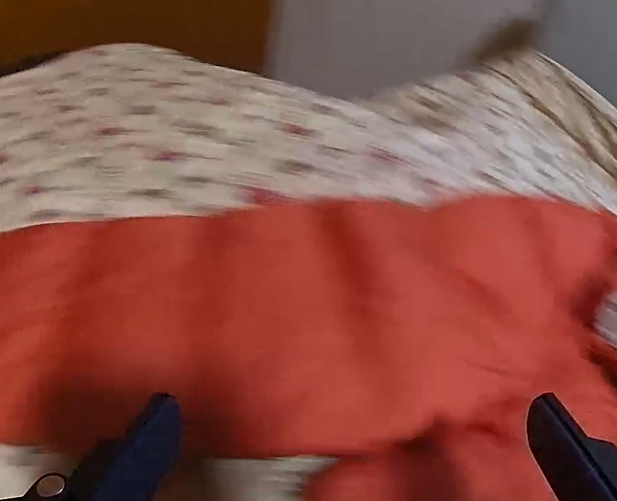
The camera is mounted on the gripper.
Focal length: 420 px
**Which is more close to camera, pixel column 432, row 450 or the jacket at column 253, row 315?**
Pretty sure it's pixel column 432, row 450.

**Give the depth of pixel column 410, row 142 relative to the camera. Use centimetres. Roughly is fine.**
I'd estimate 40 centimetres.

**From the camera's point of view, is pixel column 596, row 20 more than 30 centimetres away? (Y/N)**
Y

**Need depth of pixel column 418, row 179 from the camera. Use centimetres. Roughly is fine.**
Estimated at 35 centimetres.

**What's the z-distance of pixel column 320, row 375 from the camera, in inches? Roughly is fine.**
The depth is 6 inches.

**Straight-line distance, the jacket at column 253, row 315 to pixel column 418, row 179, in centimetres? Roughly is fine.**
approx 22 centimetres

